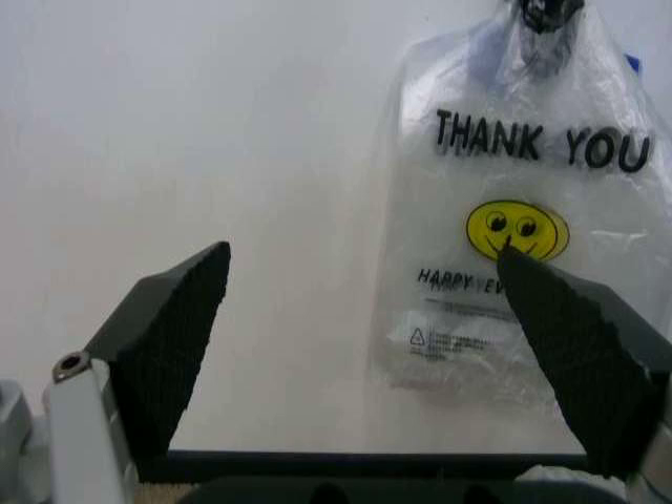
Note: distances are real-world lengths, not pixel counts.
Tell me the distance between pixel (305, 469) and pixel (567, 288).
21.6 in
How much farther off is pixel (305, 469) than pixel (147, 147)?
5.7 in
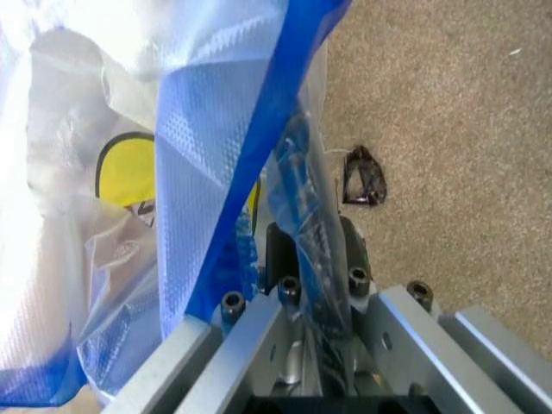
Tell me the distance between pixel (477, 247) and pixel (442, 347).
12.0 in
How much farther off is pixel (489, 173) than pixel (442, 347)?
9.2 in
